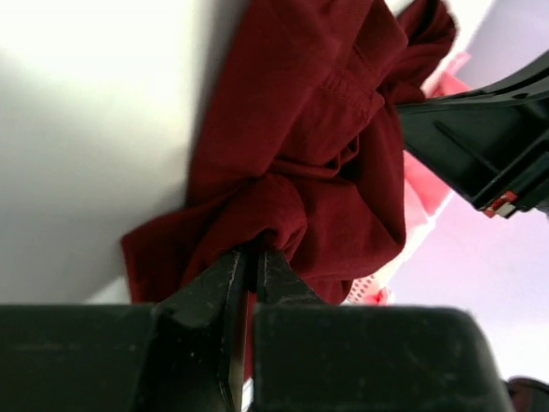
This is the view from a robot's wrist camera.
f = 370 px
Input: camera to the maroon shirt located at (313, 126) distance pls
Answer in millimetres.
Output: about 146 millimetres
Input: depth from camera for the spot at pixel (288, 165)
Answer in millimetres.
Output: about 147 millimetres
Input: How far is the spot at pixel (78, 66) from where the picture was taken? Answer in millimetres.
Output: about 68 millimetres
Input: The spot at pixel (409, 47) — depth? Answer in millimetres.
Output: about 210 millimetres
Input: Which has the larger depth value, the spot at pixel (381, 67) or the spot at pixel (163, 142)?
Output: the spot at pixel (381, 67)
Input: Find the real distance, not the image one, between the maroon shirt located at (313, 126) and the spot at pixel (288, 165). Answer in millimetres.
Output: about 18 millimetres
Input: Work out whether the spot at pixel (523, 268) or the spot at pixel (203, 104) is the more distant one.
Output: the spot at pixel (523, 268)
